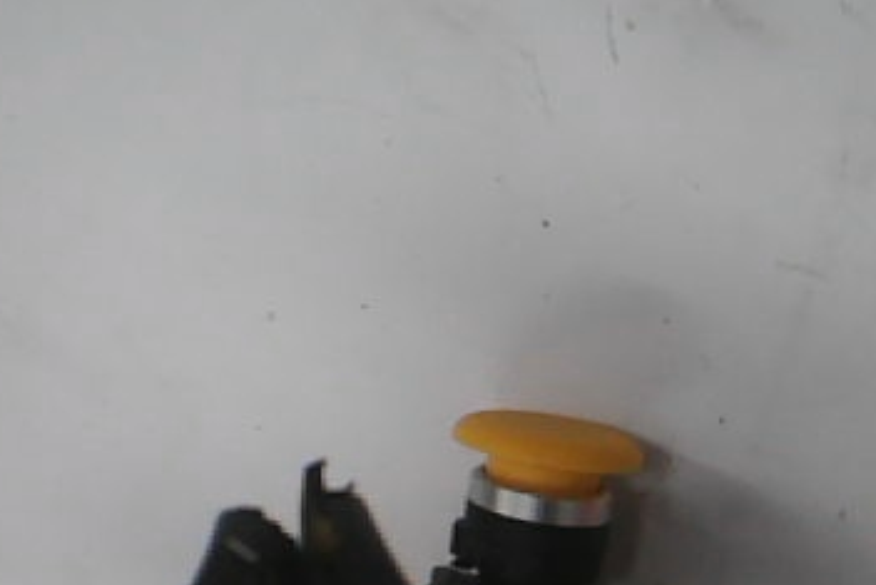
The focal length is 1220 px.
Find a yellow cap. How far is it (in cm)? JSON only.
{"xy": [538, 454], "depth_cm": 23.3}
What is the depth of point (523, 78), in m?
0.27
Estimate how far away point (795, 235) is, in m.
0.26
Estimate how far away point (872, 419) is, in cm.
25.3
